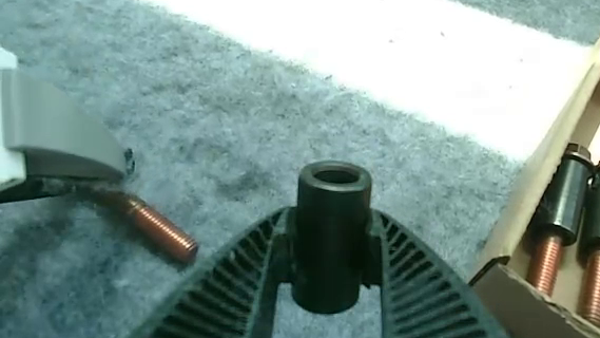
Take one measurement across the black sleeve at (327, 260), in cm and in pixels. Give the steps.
Real size ≈ 4.0 cm
Endpoints: (321, 314), (339, 162)
Size in the image = √((339 − 321)² + (314 − 162)²) = 153 px
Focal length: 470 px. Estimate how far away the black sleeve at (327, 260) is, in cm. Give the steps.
Distance = focal length × real size ÷ size in the image = 470 × 4.0 ÷ 153 = 12.3 cm
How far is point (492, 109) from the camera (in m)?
0.24
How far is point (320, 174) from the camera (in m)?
0.13
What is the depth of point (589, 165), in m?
0.20
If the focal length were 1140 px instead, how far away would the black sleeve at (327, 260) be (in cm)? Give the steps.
Distance = focal length × real size ÷ size in the image = 1140 × 4.0 ÷ 153 = 29.8 cm
